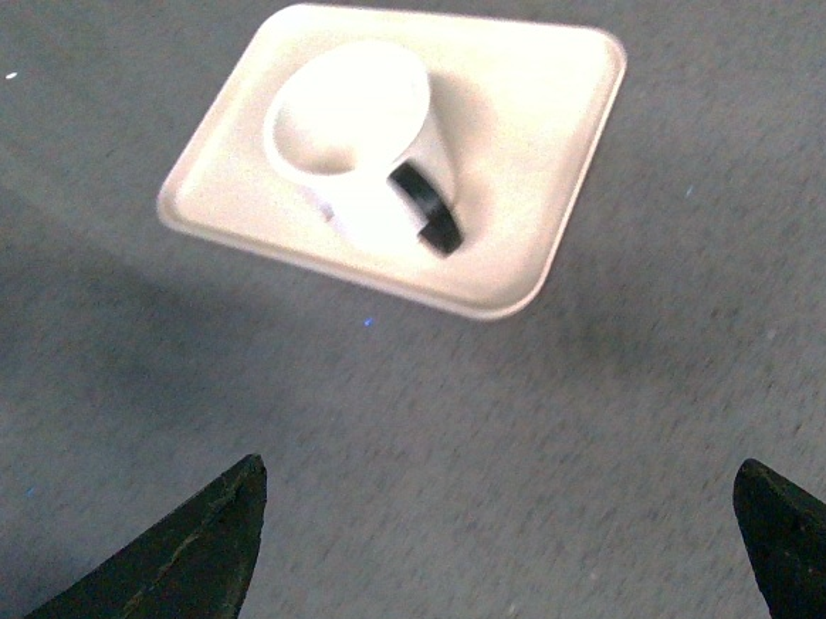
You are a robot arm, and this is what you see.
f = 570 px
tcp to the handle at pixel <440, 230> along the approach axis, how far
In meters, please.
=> That'd be 0.228 meters.
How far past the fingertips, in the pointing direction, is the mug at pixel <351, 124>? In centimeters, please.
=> Still 31.5 centimeters.
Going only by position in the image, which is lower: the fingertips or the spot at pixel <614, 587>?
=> The spot at pixel <614, 587> is lower in the image.
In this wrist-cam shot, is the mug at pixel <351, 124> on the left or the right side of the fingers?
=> Easy: left.
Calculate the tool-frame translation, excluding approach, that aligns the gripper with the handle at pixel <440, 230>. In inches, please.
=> It's 0.7 inches left and 1.2 inches down in the gripper's frame.
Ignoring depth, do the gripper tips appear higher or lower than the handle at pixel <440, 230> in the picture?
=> The gripper tips are lower in the picture.
